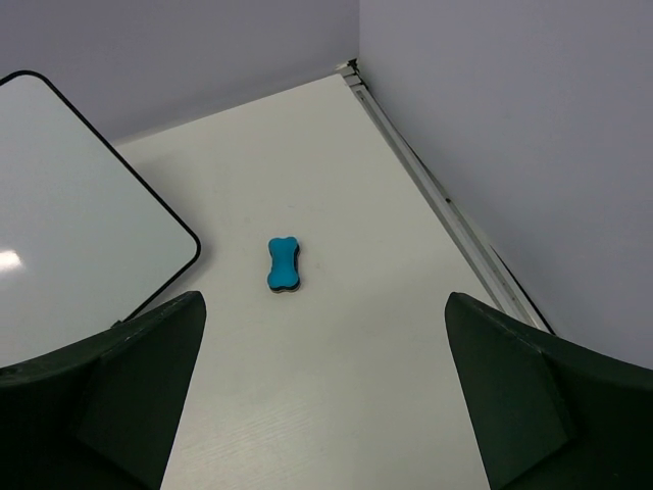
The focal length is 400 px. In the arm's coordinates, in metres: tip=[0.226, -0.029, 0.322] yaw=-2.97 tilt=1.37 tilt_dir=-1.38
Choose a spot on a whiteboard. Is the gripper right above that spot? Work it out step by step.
Whiteboard: pixel (94, 244)
Going straight down, the gripper lands at: (348, 405)
Gap right in the image ≈ -0.270 m
Gap up in the image ≈ 0.155 m
Image right, in the arm's axes = (cos(yaw), sin(yaw)) = (cos(-2.97), sin(-2.97)) = (-0.985, -0.171)
Image up, in the arm's axes = (-sin(yaw), cos(yaw)) = (0.171, -0.985)
Move = gap right · image right + gap up · image up = -0.270 · (-0.985, -0.171) + 0.155 · (0.171, -0.985) = (0.292, -0.107) m
New position = tip + move = (0.226, -0.029) + (0.292, -0.107) = (0.518, -0.136) m
Distance to move = √(0.292² + (-0.107)²) = 0.311 m
Lined up (within 0.02 m)? 0.311 ≥ 0.02, so no
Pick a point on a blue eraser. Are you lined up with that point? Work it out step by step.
Blue eraser: pixel (284, 249)
Going straight down, the gripper lands at: (348, 405)
Gap right in the image ≈ -0.076 m
Gap up in the image ≈ 0.186 m
Image right, in the arm's axes = (cos(yaw), sin(yaw)) = (cos(-2.97), sin(-2.97)) = (-0.985, -0.171)
Image up, in the arm's axes = (-sin(yaw), cos(yaw)) = (0.171, -0.985)
Move = gap right · image right + gap up · image up = -0.076 · (-0.985, -0.171) + 0.186 · (0.171, -0.985) = (0.107, -0.170) m
New position = tip + move = (0.226, -0.029) + (0.107, -0.170) = (0.333, -0.199) m
Distance to move = √(0.107² + (-0.170)²) = 0.201 m
Lined up (within 0.02 m)? 0.201 ≥ 0.02, so no
